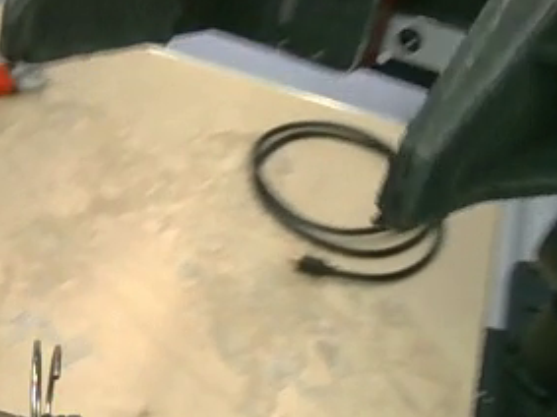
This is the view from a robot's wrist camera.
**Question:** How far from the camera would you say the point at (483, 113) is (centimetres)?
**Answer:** 12.9 centimetres

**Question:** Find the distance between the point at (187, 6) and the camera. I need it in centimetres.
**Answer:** 19.9 centimetres

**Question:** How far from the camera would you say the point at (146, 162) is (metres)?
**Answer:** 0.669 metres

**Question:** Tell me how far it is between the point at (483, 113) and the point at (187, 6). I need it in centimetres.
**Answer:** 9.1 centimetres

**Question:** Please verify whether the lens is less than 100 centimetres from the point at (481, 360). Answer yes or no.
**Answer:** yes

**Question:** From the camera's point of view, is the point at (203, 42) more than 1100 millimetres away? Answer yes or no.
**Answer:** no

